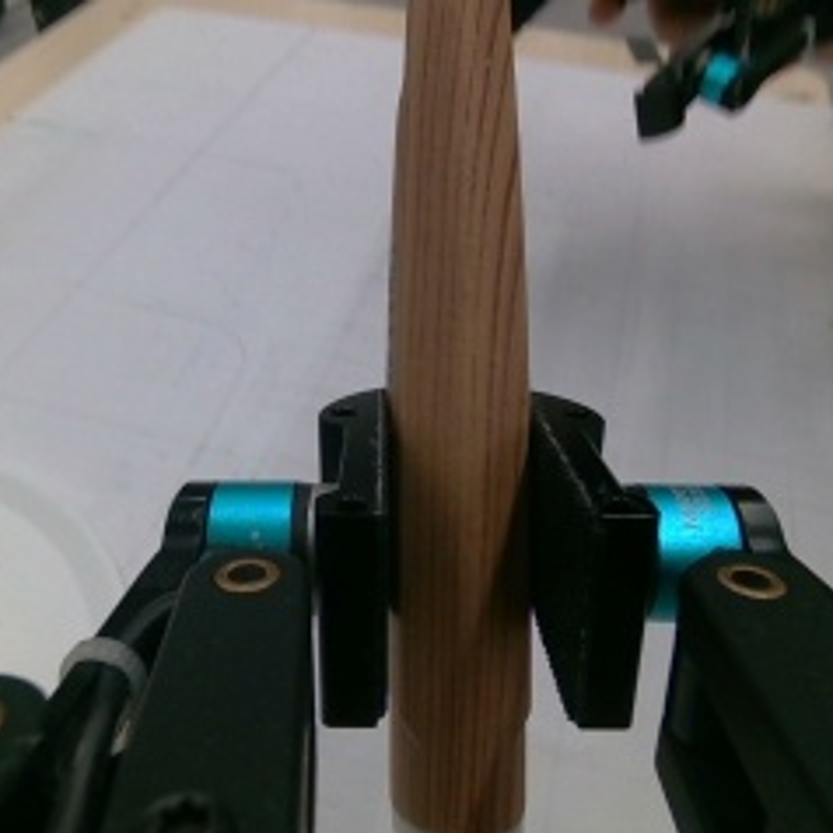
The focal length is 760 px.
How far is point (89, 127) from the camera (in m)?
0.47
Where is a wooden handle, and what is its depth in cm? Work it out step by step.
Pixel: (456, 365)
Endpoints: (393, 418), (526, 418)
Apparent size = 526 − 393 = 133 px
Real size ≈ 1.6 cm
Distance from the camera = focal length × real size / apparent size = 760 × 1.6 / 133 = 9.1 cm
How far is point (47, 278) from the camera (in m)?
0.37
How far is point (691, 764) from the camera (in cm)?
7.3
